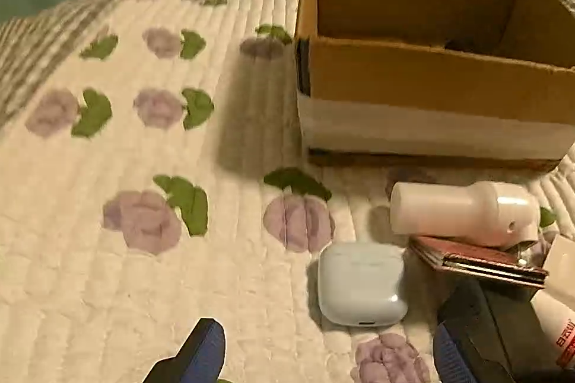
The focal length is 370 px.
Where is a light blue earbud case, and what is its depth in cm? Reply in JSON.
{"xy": [362, 284], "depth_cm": 18.6}
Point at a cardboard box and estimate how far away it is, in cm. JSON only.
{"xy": [451, 74], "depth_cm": 18.5}
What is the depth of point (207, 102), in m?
0.272
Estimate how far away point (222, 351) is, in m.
0.110
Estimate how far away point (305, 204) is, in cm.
24.1
